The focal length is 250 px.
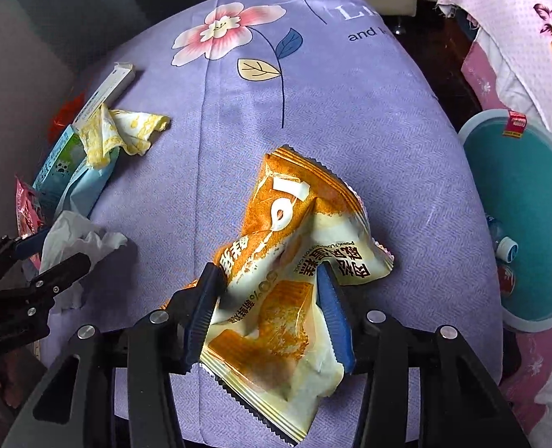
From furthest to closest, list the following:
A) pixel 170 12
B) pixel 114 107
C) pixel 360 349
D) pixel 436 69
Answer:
pixel 436 69 > pixel 170 12 > pixel 114 107 > pixel 360 349

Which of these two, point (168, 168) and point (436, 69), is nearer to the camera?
point (168, 168)

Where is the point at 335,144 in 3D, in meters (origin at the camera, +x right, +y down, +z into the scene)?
(0.040, -0.053, 0.161)

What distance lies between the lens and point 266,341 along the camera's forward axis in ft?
0.384

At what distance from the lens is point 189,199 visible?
0.180m

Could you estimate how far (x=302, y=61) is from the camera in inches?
7.74

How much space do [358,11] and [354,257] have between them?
0.276m

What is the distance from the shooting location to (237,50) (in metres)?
0.228

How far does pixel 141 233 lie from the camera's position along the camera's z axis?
0.184 m

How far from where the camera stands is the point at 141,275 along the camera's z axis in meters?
0.172

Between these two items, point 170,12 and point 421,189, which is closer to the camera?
point 421,189

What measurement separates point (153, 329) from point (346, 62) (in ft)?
0.758

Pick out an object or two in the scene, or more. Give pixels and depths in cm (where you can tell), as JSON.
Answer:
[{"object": "crinkled orange-and-cream snack wrapper", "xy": [297, 262], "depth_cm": 11.3}, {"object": "basin", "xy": [529, 204]}, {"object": "teal round bin", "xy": [529, 229]}]

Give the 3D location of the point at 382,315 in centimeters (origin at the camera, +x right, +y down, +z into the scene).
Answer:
(3.6, 3.1, 7.7)

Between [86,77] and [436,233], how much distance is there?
0.643 metres

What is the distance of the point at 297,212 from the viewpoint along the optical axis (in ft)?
0.325

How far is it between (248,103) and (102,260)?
19.0 cm

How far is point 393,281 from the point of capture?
4.99 inches
